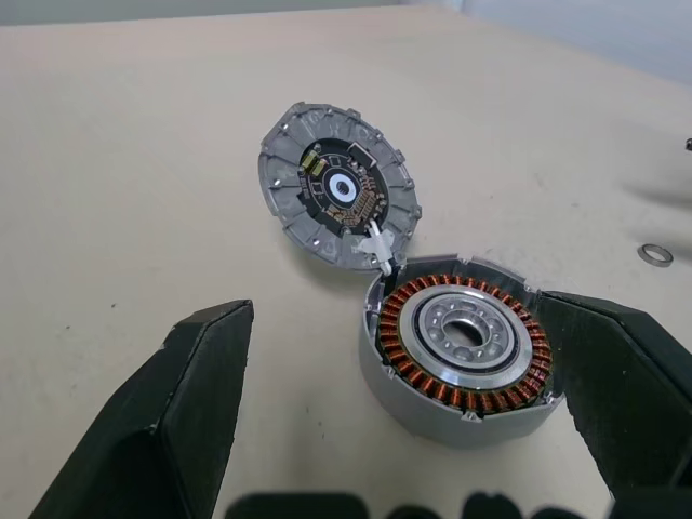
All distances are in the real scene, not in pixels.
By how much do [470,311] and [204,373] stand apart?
0.466 feet

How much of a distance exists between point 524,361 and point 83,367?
179 millimetres

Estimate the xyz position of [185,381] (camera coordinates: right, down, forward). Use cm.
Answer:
(-2.5, 1.8, 6.7)

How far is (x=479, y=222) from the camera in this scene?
272mm

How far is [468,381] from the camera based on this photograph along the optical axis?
16.5cm

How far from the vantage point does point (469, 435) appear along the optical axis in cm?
15.8

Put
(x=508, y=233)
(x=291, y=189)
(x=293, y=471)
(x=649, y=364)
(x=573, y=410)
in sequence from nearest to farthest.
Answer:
(x=649, y=364) < (x=573, y=410) < (x=293, y=471) < (x=291, y=189) < (x=508, y=233)

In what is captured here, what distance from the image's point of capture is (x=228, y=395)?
87 millimetres

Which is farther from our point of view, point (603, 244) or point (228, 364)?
point (603, 244)

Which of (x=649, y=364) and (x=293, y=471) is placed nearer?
(x=649, y=364)

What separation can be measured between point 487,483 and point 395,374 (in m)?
0.052

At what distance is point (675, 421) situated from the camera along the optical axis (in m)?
0.062

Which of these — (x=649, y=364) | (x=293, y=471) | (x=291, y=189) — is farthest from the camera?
(x=291, y=189)

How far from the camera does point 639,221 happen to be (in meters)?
0.294

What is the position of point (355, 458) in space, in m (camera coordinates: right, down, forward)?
(0.003, 0.072, 0.156)

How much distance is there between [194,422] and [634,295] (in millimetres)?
253

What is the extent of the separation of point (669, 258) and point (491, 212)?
0.114 meters

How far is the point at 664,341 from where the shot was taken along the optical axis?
69mm

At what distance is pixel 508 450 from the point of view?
16.6cm

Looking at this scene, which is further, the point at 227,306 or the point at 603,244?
the point at 603,244

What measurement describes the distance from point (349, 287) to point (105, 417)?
163 millimetres

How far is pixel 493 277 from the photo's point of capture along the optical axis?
0.210m

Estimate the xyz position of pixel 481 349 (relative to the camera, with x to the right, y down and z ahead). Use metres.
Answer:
(0.055, 0.036, 0.176)
